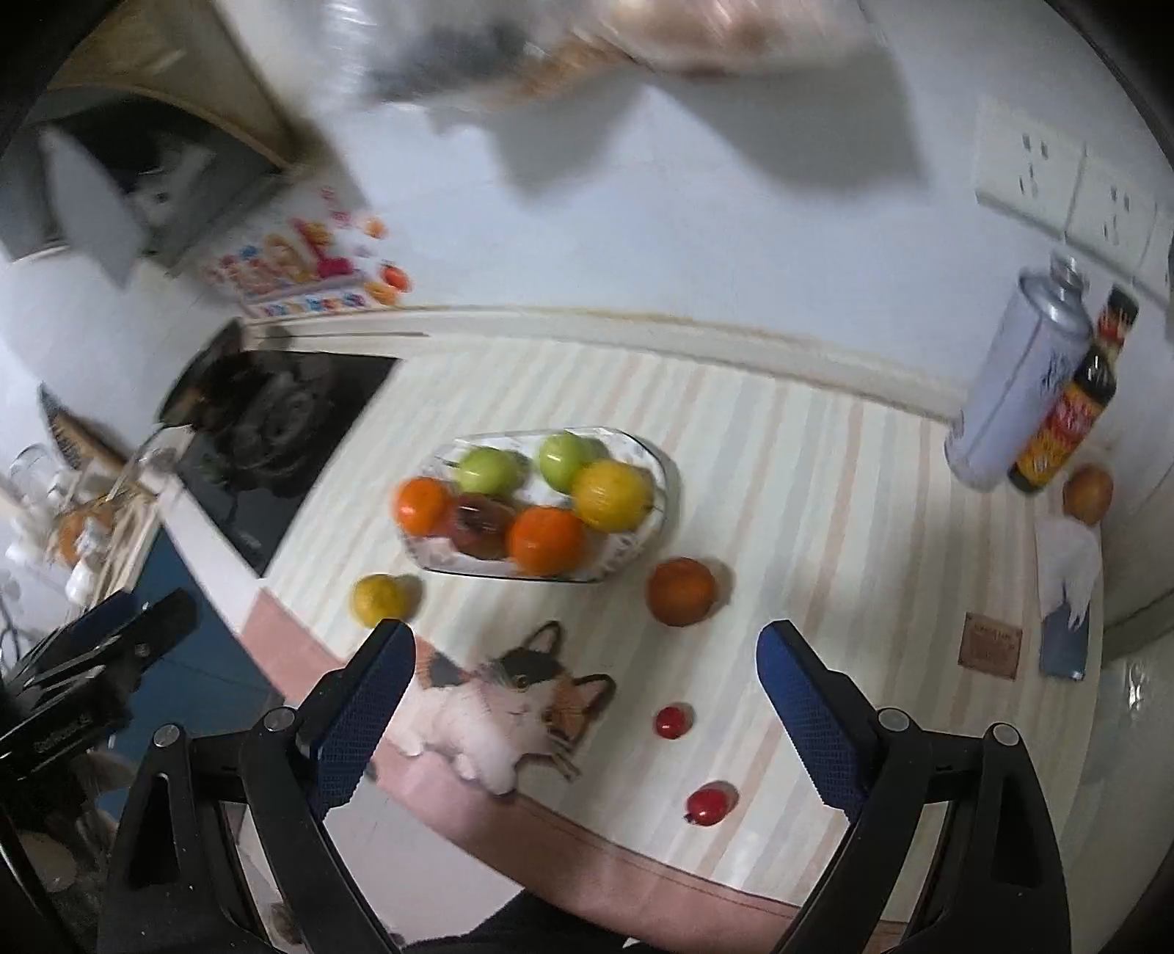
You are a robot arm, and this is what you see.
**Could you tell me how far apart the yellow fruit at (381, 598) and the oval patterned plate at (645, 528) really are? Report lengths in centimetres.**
It's about 25.4 cm.

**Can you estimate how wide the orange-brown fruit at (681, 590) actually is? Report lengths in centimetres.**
About 5.6 cm.

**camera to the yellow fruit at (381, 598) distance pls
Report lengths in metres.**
Around 0.396 m.

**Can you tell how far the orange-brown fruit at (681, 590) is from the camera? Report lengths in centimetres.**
I'd say 32.6 cm.

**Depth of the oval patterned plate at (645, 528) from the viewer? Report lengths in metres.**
0.384 m from the camera.

